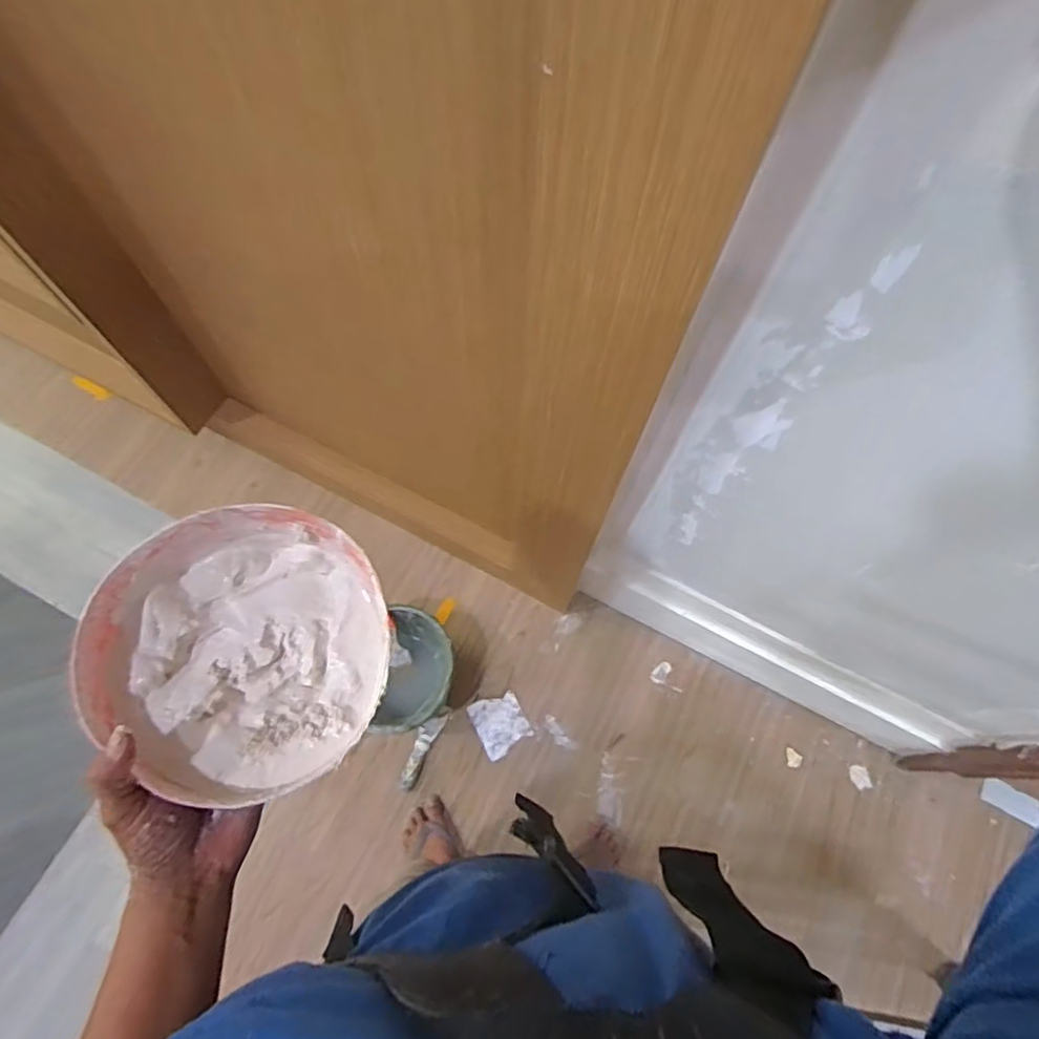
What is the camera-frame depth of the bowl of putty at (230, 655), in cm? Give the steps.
Opposite edges: (69, 655), (390, 655)
Real span across the view ≈ 24.0 cm
Span in pixels = 390 − 69 = 321 px
Focal length ≈ 650 px
Distance = focal length × real span / span in pixels = 650 × 24.0 / 321 = 48.6 cm
